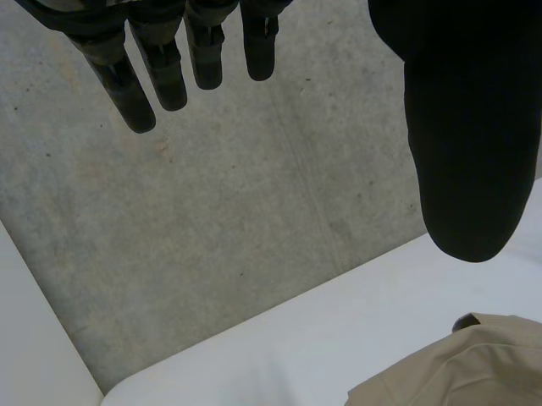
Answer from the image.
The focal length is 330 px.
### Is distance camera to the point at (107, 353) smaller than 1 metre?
yes

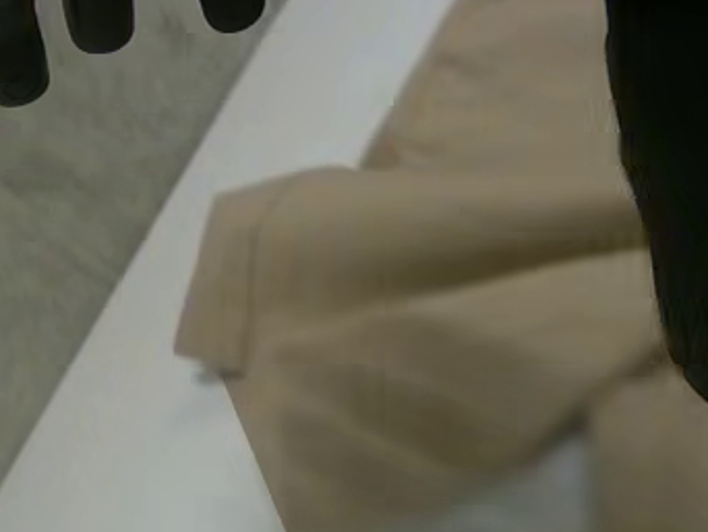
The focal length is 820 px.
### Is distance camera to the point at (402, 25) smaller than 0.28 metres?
no

